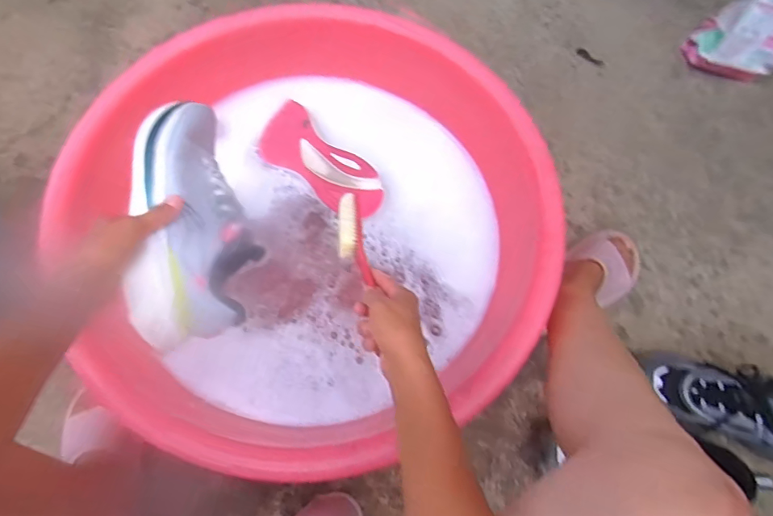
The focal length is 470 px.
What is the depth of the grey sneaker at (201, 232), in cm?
49.5
